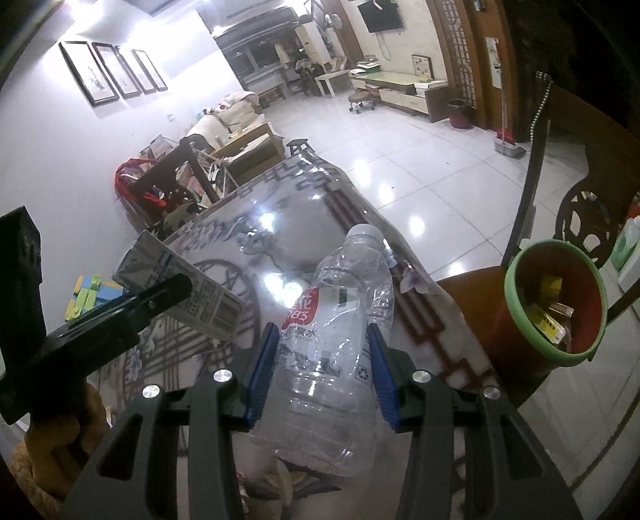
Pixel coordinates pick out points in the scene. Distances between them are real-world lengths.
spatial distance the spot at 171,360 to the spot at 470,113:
277.0 cm
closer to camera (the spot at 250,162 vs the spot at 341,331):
the spot at 341,331
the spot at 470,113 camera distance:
169.8 cm
